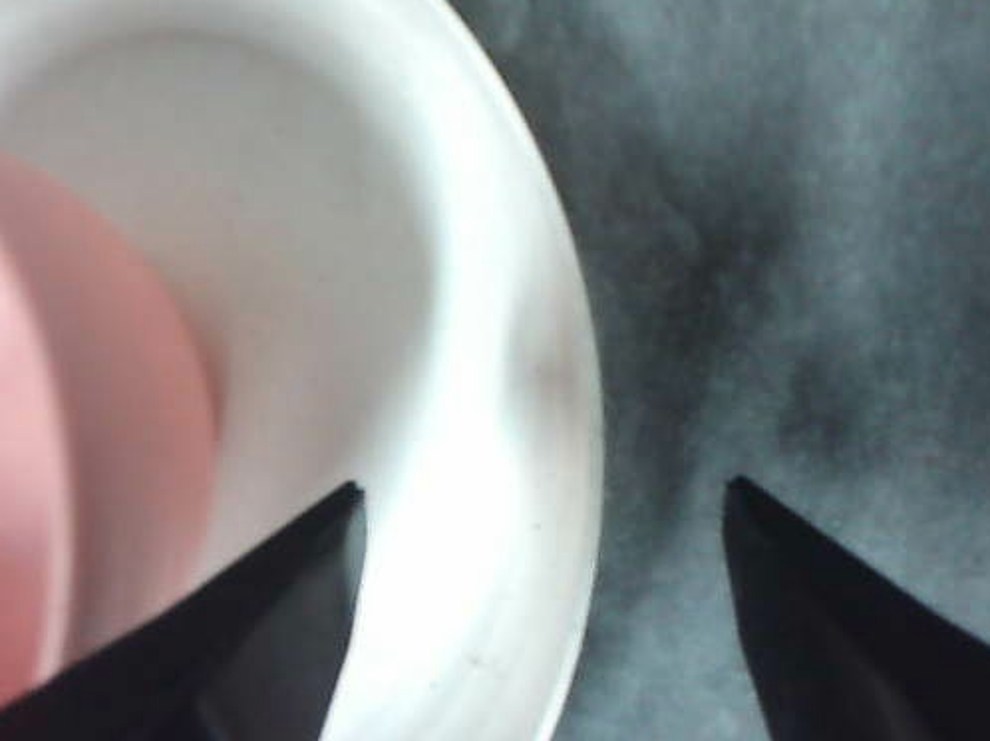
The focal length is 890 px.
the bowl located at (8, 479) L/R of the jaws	left
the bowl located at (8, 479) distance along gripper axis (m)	0.054
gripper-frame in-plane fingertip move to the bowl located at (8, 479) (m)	left: 0.109, then down: 0.030
